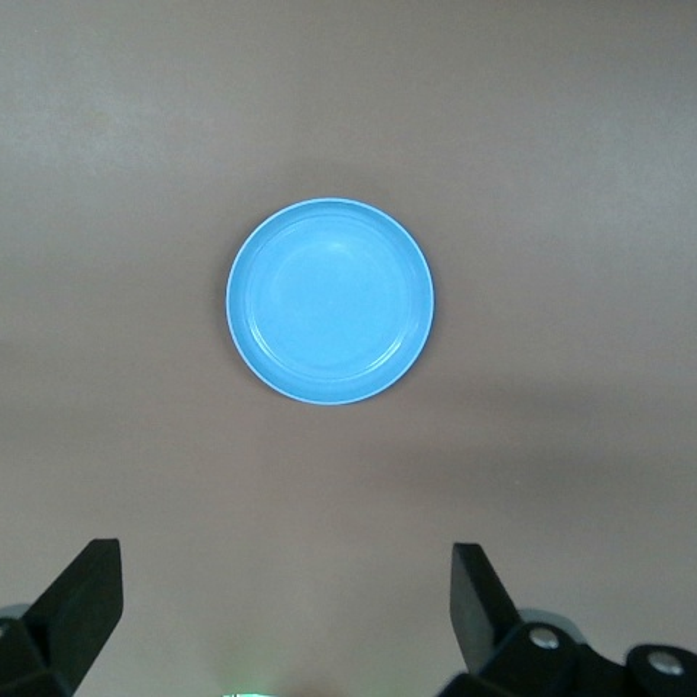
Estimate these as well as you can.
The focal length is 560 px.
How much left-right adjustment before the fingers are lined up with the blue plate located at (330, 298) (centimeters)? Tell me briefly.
Best guess: 1.6 cm to the right.
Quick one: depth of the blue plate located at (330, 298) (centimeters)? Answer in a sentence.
I'd say 55.5 cm.
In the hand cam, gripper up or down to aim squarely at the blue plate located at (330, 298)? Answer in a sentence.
Shift up, then it points at the blue plate located at (330, 298).
